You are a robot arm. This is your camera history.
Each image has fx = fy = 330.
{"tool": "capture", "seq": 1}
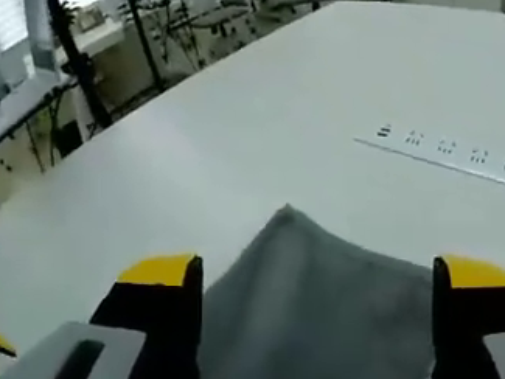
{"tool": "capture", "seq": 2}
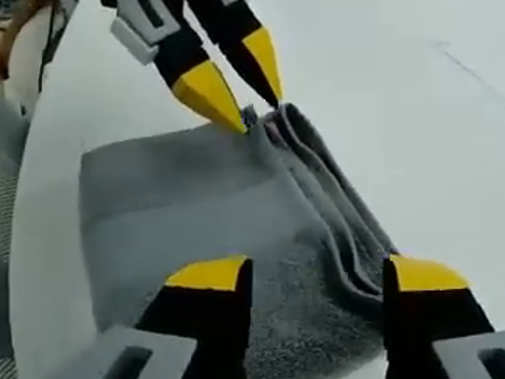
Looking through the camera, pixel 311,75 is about 36.4 cm away.
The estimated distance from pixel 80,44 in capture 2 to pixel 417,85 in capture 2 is 48.7 cm.
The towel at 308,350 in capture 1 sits 23.1 cm from the camera.
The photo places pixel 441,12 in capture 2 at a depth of 50.9 cm.
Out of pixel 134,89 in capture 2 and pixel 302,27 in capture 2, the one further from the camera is pixel 302,27 in capture 2.
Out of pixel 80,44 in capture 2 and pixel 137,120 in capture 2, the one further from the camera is pixel 80,44 in capture 2.
